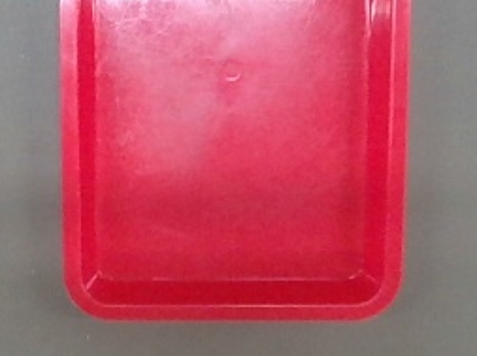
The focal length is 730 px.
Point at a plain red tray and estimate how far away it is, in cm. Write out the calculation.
Location: (234, 19)
Endpoints: (63, 103), (406, 103)
Apparent span = 406 - 63 = 343 px
Real span: about 26.0 cm
Depth = focal length * real span / apparent span = 730 * 26.0 / 343 = 55.3 cm
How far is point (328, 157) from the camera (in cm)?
58.6
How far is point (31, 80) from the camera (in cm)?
58.7
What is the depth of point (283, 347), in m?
0.605
